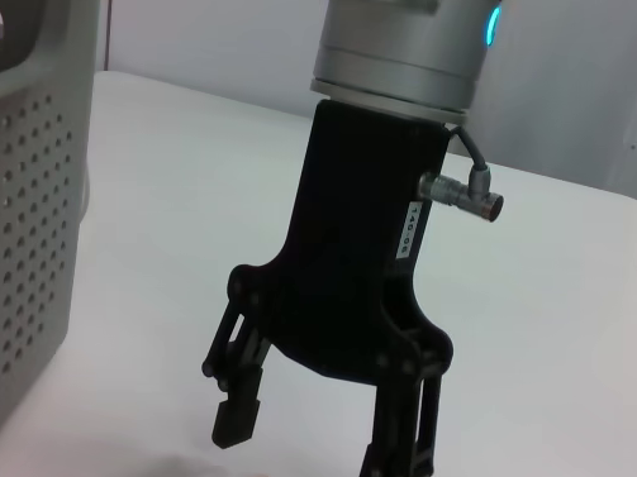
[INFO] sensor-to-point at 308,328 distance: 10.8 in
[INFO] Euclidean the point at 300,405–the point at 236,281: 4.1 in
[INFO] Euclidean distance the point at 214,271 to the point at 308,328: 8.7 in
